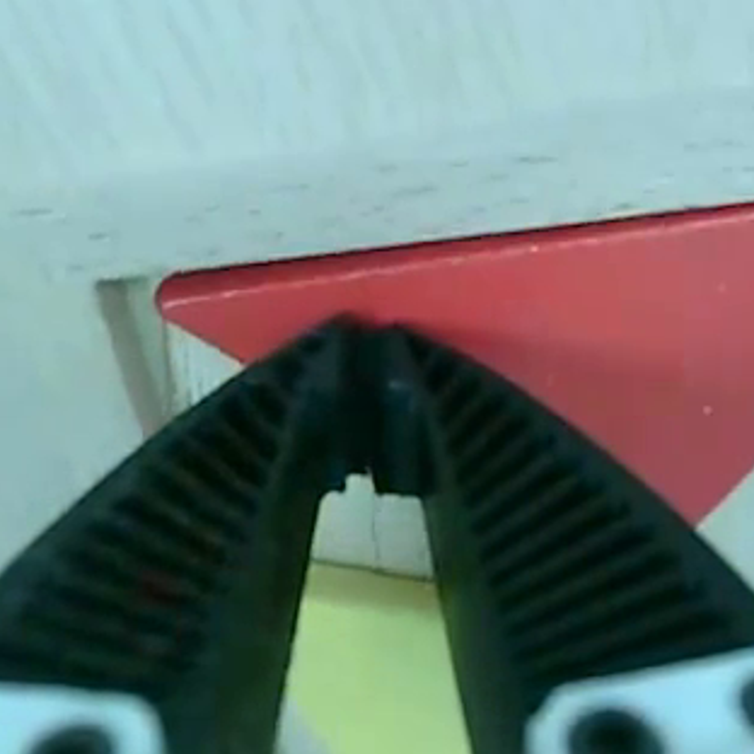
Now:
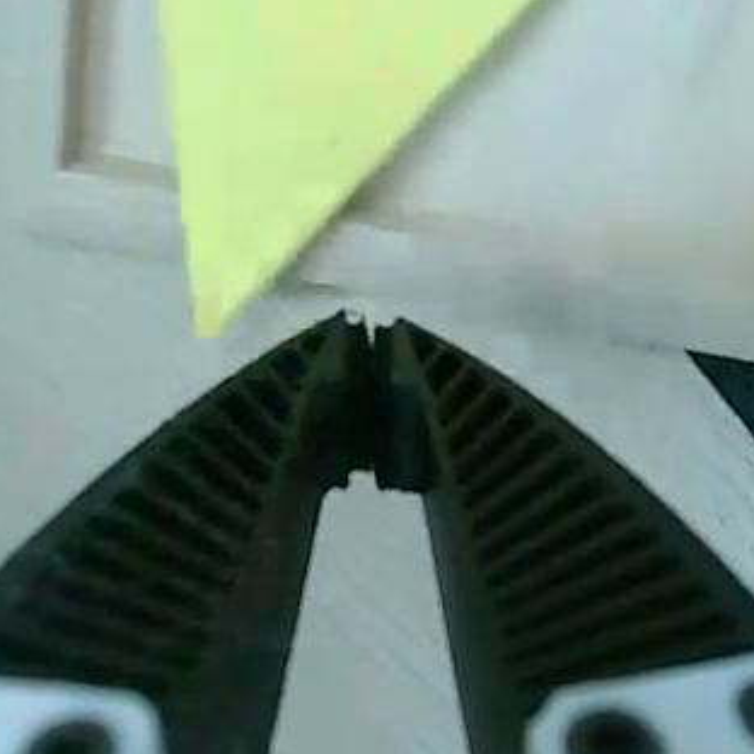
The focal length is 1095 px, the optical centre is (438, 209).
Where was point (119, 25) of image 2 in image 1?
hidden
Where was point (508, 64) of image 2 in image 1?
hidden
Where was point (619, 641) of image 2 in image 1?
on the gripper
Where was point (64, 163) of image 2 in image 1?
hidden
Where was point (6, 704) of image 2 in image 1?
on the gripper
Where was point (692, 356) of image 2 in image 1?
out of view
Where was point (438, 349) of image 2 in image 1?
on the gripper
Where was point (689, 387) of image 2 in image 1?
out of view
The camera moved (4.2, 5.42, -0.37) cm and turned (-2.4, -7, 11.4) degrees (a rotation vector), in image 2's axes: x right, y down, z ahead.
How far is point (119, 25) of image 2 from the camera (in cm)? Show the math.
Same point in image 1: hidden, so can't triangulate
Estimated depth ~ 14.3 cm
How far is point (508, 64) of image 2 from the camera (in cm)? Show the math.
Same point in image 1: hidden, so can't triangulate
Estimated depth ~ 14.4 cm
